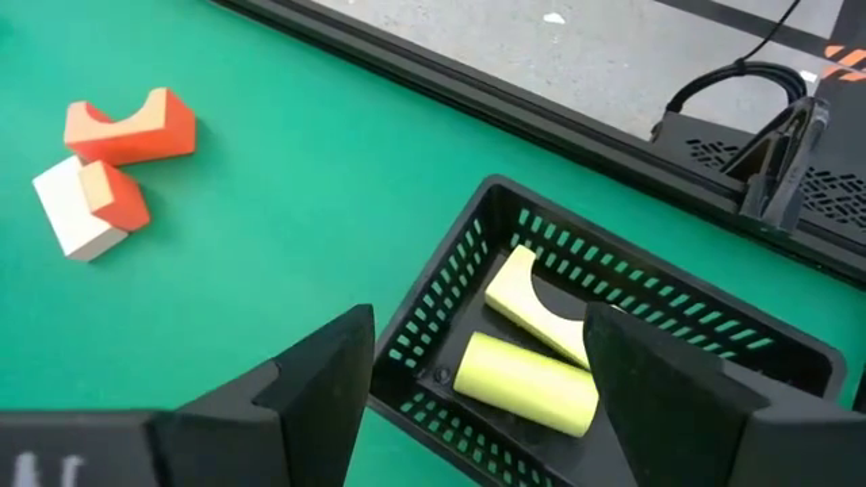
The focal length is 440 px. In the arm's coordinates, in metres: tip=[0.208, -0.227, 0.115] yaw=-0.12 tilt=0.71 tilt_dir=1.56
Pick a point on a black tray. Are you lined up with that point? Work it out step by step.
Black tray: pixel (447, 318)
Going straight down, the gripper lands at: (478, 357)
Gap right in the picture ≈ -0.016 m
Gap up in the picture ≈ 0.021 m
Picture right, in the arm's axes = (cos(yaw), sin(yaw)) = (cos(-0.12), sin(-0.12)) = (0.993, -0.120)
Picture up, in the arm's axes = (-sin(yaw), cos(yaw)) = (0.120, 0.993)
Move = gap right × picture right + gap up × picture up = -0.016 × (0.993, -0.120) + 0.021 × (0.120, 0.993) = (-0.013, 0.023) m
Goal = tip + move = (0.208, -0.227) + (-0.013, 0.023) = (0.195, -0.204) m
Length of the move = √((-0.013)² + 0.023²) = 0.026 m
Lined up (within 0.02 m)? 0.026 ≥ 0.02, so no
